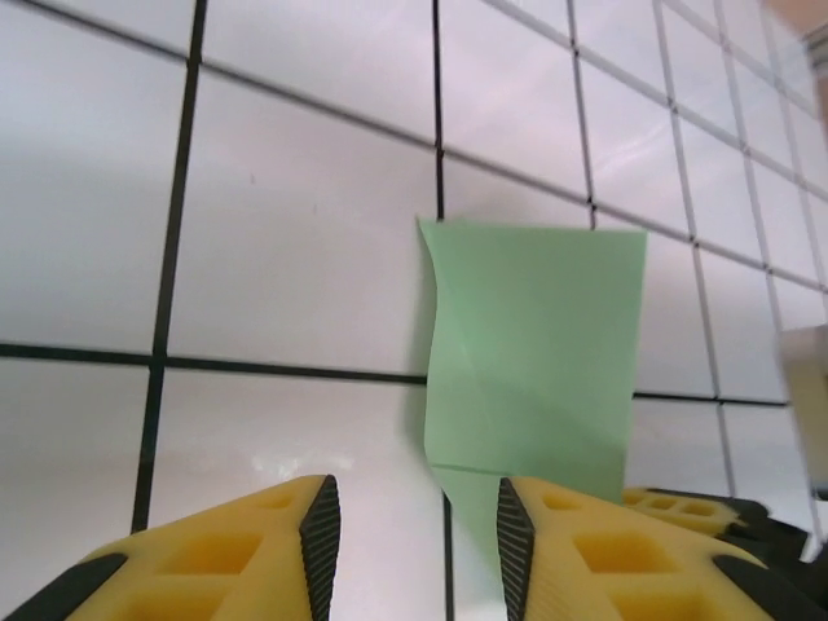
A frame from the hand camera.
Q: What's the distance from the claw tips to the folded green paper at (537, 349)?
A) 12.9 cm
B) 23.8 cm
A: A
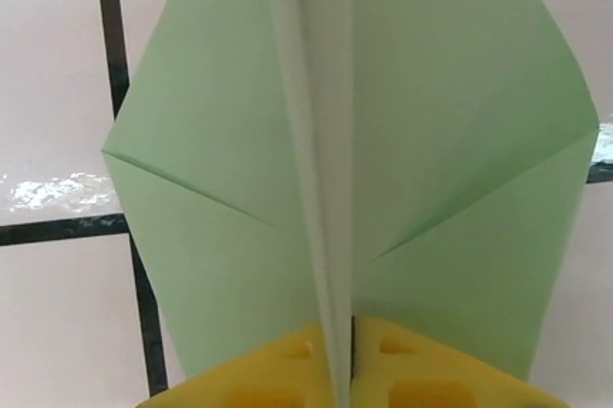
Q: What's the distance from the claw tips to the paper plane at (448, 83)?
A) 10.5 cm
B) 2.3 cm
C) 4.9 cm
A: C
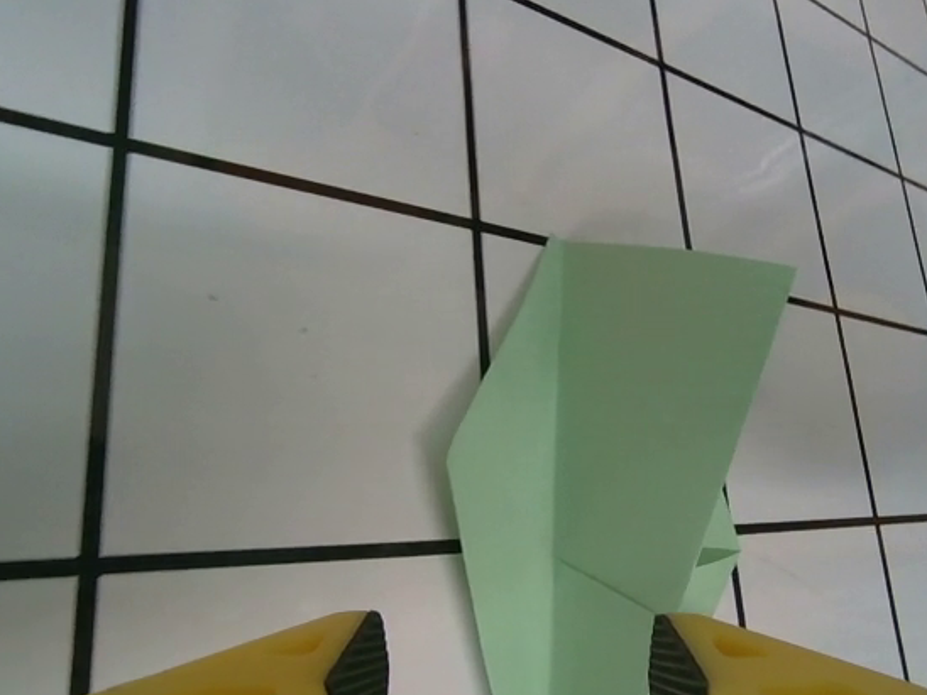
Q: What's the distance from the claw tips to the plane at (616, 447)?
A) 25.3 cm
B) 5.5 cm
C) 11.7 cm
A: C
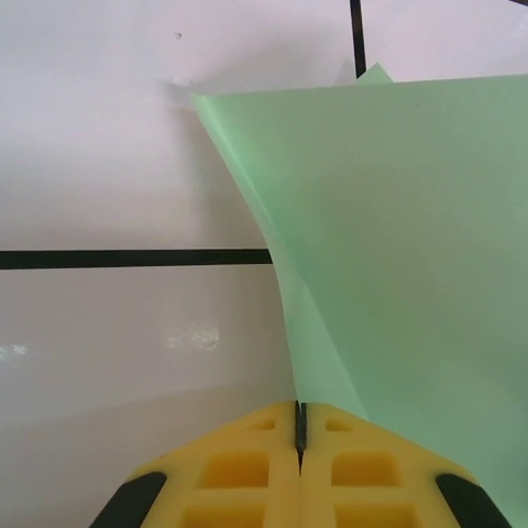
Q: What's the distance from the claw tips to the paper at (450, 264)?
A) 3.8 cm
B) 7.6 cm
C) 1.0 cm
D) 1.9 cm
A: B
